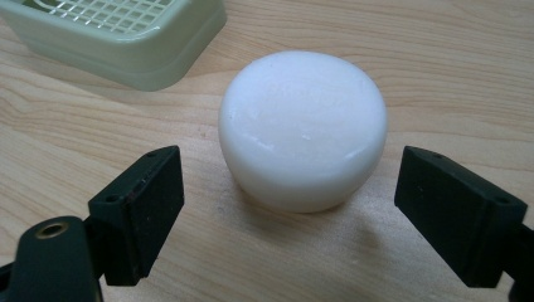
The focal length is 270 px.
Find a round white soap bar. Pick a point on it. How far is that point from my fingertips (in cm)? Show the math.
Where the fingertips would meet: at (288, 166), depth ≈ 11.2 cm
Round white soap bar: at (302, 116), depth ≈ 9.8 cm
Ahead = object depth - fingertip depth = 9.8 - 11.2 = -1.4 cm
Right of the fingertips ≈ 0.4 cm
Down from the fingertips ≈ -1.9 cm
Distance = sqrt(ahead^2 + right^2 + down^2) = sqrt((-1.4)^2 + 0.4^2 + (-1.9)^2) = 2.4 cm
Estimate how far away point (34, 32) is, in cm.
15.5
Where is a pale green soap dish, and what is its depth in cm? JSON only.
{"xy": [136, 40], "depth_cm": 13.2}
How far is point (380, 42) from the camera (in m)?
0.170
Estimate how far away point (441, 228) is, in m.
0.073
